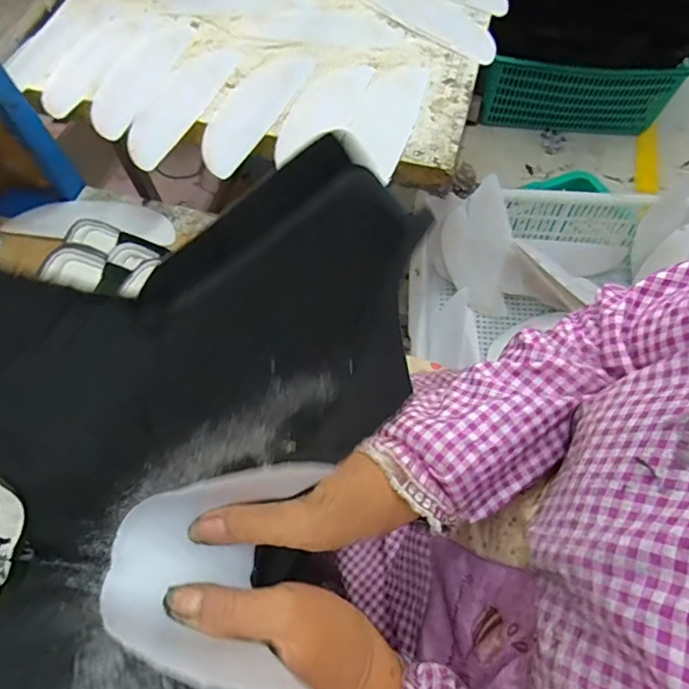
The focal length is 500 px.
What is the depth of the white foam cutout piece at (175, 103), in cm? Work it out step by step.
Edge pixels: (225, 49), (134, 163)
Real span ≈ 16.6 cm
Span in the image = sqrt((225 - 134)^2 + (163 - 49)^2) = 146 px
Distance from the camera = focal length * real span / span in the image = 500 * 16.6 / 146 = 56.8 cm
